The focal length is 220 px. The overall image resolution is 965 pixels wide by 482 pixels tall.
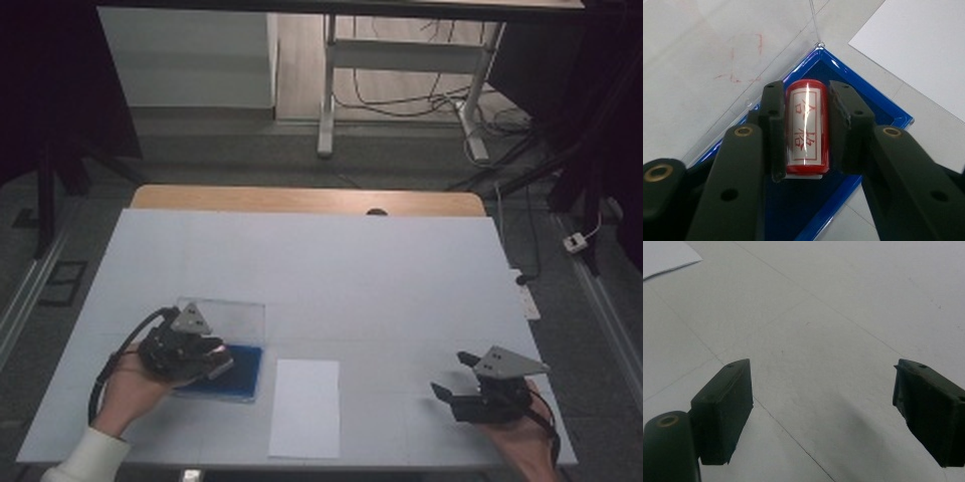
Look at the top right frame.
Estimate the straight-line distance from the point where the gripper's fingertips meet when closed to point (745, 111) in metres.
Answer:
0.068

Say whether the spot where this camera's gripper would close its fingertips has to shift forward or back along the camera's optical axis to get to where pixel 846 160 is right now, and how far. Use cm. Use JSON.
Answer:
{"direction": "back", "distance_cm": 1.8}

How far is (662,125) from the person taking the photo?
0.155 meters

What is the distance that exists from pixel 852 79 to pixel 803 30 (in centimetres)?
6.4

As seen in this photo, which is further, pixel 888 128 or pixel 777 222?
pixel 777 222

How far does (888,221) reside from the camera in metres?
0.068

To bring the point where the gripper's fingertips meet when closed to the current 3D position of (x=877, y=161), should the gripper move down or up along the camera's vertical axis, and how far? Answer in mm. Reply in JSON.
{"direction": "down", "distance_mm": 18}

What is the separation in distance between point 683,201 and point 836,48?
0.157m

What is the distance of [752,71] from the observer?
6.71 inches

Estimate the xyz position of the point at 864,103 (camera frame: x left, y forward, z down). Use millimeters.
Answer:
(-25, 92, -7)

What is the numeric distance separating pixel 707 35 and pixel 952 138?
0.677ft

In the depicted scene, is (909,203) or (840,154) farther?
(840,154)

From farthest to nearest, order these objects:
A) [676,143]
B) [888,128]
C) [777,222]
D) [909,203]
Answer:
1. [676,143]
2. [777,222]
3. [888,128]
4. [909,203]

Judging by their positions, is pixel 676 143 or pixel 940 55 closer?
pixel 676 143

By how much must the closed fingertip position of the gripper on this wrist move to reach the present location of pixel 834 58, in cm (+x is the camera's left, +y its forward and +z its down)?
(-2.4, 5.0, -4.0)

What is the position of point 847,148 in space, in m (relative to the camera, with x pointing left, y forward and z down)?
(-0.017, 0.088, 0.011)

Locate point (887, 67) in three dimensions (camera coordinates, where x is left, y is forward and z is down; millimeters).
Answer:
(-65, 177, -42)

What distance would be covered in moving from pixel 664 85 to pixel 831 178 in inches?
5.62

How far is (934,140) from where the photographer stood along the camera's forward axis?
162 millimetres

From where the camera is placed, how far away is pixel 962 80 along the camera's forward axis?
0.580ft

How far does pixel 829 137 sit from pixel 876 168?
33 mm

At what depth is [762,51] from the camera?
17.6 centimetres

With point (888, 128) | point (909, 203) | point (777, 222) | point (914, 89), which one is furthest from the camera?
point (914, 89)

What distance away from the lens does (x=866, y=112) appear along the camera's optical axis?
0.085 metres

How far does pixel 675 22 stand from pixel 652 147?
10.7 centimetres

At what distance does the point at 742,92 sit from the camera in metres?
0.165

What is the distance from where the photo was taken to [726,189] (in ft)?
0.178
